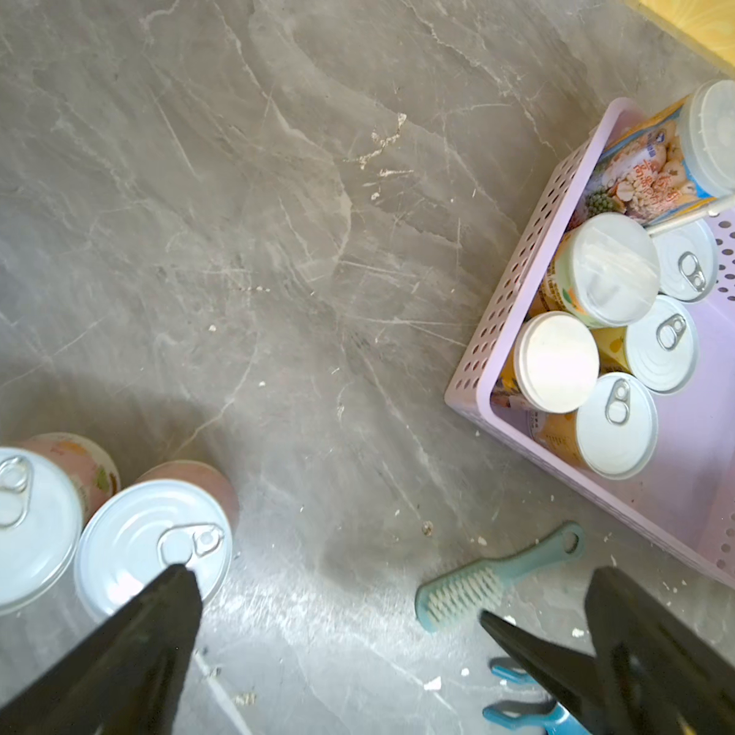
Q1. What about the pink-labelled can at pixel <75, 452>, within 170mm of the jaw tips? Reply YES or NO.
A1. NO

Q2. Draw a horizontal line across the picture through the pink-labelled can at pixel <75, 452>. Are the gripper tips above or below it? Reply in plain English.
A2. The gripper tips appear below the pink-labelled can at pixel <75, 452> in the picture.

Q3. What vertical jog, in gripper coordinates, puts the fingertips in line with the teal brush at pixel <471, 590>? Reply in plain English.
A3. You'd move 210mm down.

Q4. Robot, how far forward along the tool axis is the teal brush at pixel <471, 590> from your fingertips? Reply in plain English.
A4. Around 147mm forward.

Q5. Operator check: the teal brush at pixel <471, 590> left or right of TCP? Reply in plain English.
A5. Looks like right.

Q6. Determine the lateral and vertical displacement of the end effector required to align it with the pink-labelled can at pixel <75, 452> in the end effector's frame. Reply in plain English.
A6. Go 178mm left and 64mm down.

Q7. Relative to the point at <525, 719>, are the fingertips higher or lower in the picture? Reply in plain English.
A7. In the picture, the fingertips appear higher than the point at <525, 719>.

